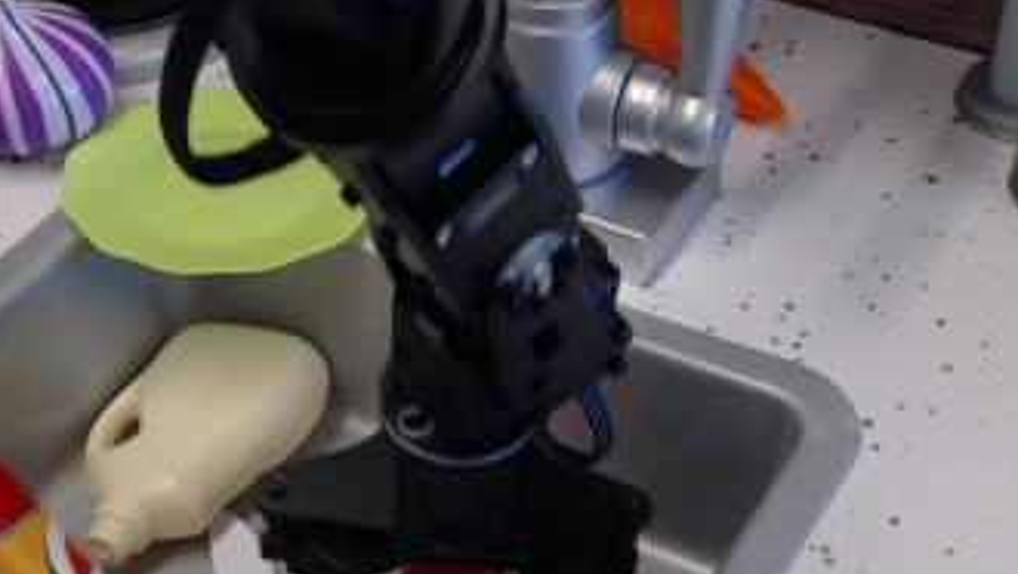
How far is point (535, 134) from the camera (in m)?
0.35
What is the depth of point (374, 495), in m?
0.48
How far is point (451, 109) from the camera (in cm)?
31.0
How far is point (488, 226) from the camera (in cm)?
36.1
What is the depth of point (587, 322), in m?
0.41
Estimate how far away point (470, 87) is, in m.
0.31
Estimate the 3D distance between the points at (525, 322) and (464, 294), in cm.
2.0
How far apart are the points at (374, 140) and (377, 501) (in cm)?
18.0
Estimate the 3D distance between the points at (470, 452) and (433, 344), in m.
0.03
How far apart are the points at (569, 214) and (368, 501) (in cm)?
12.5
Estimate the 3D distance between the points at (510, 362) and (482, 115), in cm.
6.8
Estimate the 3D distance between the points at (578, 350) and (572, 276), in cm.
3.0
